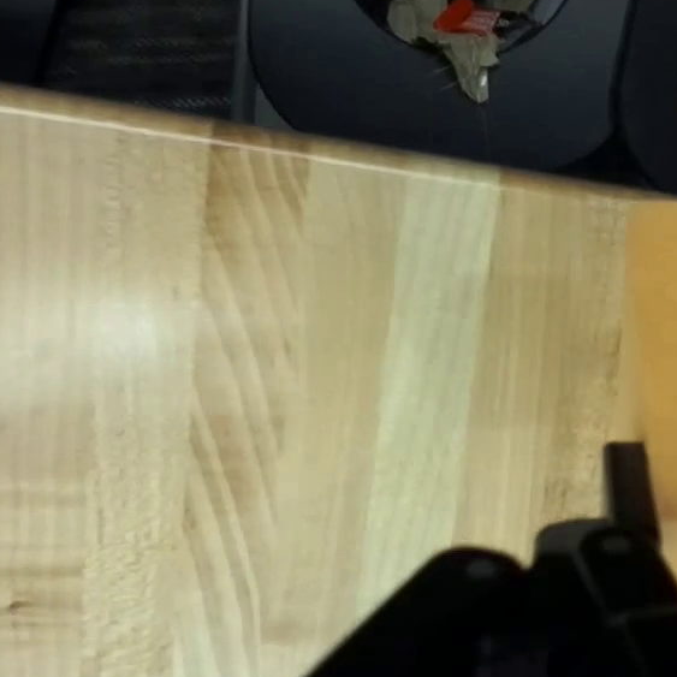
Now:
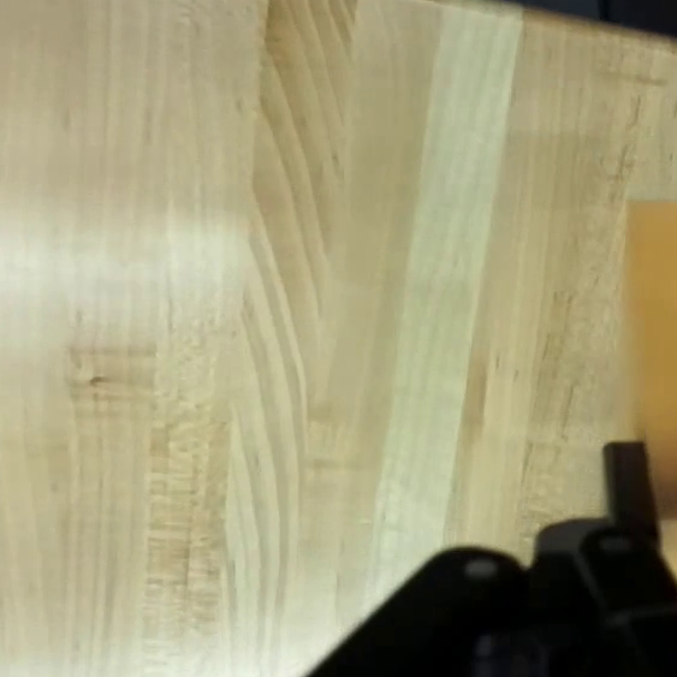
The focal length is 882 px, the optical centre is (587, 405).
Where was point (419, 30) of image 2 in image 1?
[381, 202]
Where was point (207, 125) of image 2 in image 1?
[139, 317]
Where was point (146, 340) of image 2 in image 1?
[72, 559]
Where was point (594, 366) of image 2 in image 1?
hidden
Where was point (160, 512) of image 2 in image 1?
out of view
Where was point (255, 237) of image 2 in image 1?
[196, 438]
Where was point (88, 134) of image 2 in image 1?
[3, 332]
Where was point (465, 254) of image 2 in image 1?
[440, 446]
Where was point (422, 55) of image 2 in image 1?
[386, 230]
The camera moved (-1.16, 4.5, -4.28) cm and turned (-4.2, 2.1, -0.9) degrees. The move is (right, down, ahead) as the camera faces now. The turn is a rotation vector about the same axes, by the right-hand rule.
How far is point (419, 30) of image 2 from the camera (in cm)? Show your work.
In image 1: (381, 202)
Lens distortion: small
Corrected for the turn = (381, 202) rotated by (4.2, -2.1, 0.9) degrees = (346, 127)
Shift in y = 127 - 30 = 97 px
Pixels from centre = 127 - 405 = -278 px
Depth = (focal length · move down - pixels from centre · move ahead) / shift = (882 · 4.5 - (-278) · (-4.28)) / 97 = (3969 - 1189.84) / 97 = 2779.16 / 97 = 28.7 cm
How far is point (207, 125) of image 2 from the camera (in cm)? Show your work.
In image 1: (139, 317)
Lens distortion: small
Corrected for the turn = (139, 317) rotated by (4.2, -2.1, 0.9) degrees = (95, 241)
Shift in y = 241 - 125 = 116 px
Pixels from centre = 241 - 405 = -164 px
Depth = (focal length · move down - pixels from centre · move ahead) / shift = (882 · 4.5 - (-164) · (-4.28)) / 116 = (3969 - 701.92) / 116 = 3267.08 / 116 = 28.2 cm
